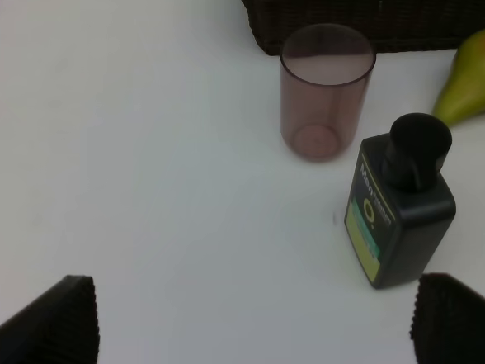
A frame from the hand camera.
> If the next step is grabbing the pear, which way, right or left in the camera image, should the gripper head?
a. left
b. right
b.
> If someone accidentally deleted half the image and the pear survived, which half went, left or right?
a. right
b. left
b.
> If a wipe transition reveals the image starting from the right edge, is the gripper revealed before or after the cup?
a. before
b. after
b.
